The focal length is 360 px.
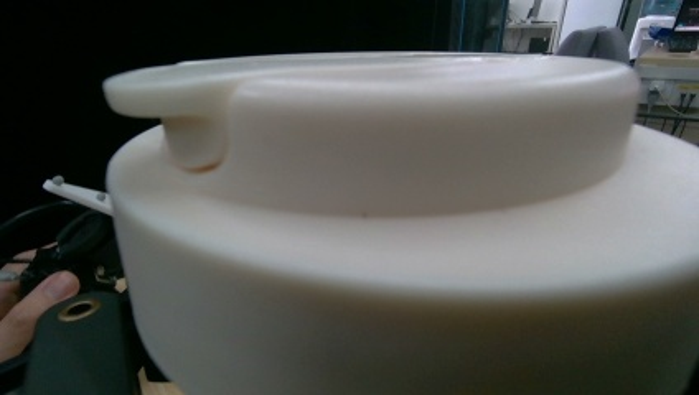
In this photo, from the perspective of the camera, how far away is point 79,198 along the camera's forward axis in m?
0.231

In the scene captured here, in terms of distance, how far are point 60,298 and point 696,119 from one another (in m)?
1.668

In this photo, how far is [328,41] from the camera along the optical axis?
142.1cm

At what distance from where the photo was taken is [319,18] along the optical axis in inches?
54.17

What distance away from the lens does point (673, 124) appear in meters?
1.215

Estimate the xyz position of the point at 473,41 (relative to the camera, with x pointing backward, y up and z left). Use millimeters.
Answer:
(-1610, 702, -565)

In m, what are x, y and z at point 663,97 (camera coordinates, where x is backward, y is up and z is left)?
(-1.203, 0.336, -1.064)

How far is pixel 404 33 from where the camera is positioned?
4.503ft

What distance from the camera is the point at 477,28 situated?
161.1 centimetres

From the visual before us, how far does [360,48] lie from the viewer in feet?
4.805

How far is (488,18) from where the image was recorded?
1.707 metres

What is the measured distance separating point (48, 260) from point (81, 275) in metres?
0.027

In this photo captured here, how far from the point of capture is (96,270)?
24.5 centimetres

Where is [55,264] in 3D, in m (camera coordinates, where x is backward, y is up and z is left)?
(-0.238, -0.045, 0.197)
